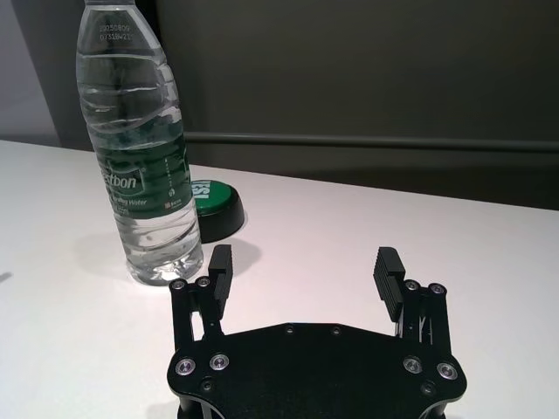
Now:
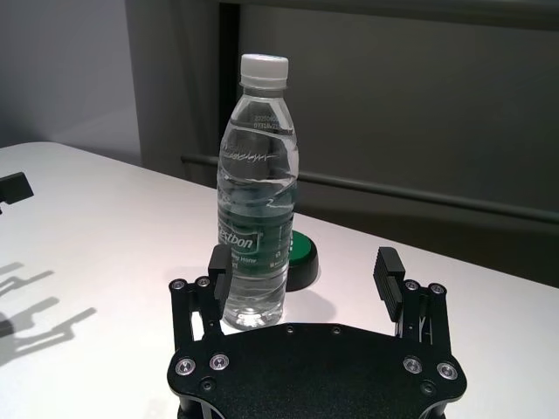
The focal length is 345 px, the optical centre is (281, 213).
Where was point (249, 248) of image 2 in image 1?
[134, 188]
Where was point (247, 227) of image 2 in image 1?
[125, 163]
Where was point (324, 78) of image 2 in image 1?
[250, 35]
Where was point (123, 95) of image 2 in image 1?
[20, 70]
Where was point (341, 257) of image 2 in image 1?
[271, 203]
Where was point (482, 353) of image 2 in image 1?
[411, 270]
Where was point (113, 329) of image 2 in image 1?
[7, 306]
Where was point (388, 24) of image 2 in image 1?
out of view
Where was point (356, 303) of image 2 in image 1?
[283, 243]
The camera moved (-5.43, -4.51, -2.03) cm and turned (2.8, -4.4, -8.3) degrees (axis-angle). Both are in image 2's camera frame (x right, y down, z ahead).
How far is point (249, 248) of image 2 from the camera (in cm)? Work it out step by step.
Match in image 1: (134, 188)
Lens distortion: small
With the camera's turn undone = (134, 188) rotated by (-2.8, 4.4, 8.3) degrees = (168, 187)
Shift in x = 168 - 249 = -81 px
Pixels from centre = 168 - 281 = -113 px
Depth = (focal length * move right - pixels from centre * move ahead) / shift = (345 * (-5.43) - (-113) * (-2.03)) / (-81) = (-1873.35 - 229.39) / (-81) = -2102.74 / (-81) = 26.0 cm
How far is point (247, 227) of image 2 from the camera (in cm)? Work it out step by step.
Match in image 1: (125, 163)
Lens distortion: small
With the camera's turn undone = (125, 163) rotated by (-2.8, 4.4, 8.3) degrees = (164, 162)
Shift in x = 164 - 247 = -83 px
Pixels from centre = 164 - 281 = -117 px
Depth = (focal length * move right - pixels from centre * move ahead) / shift = (345 * (-5.43) - (-117) * (-2.03)) / (-83) = (-1873.35 - 237.51) / (-83) = -2110.86 / (-83) = 25.4 cm
